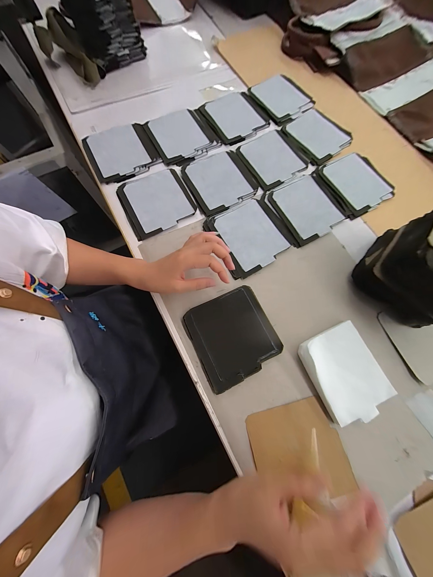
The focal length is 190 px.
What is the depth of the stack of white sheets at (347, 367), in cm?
30.8
